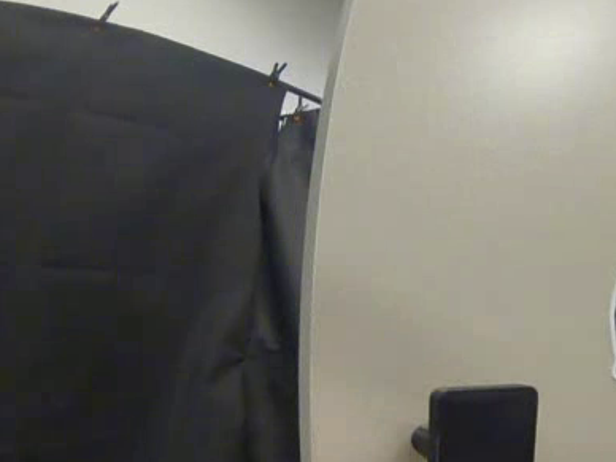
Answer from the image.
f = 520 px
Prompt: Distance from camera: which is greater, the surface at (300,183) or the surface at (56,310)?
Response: the surface at (300,183)

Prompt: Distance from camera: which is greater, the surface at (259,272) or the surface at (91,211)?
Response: the surface at (259,272)

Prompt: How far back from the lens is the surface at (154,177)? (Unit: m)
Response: 1.24 m

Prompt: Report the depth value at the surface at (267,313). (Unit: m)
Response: 1.26 m

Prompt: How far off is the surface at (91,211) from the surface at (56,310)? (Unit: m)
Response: 0.25 m

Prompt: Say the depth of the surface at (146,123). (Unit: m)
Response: 1.25 m

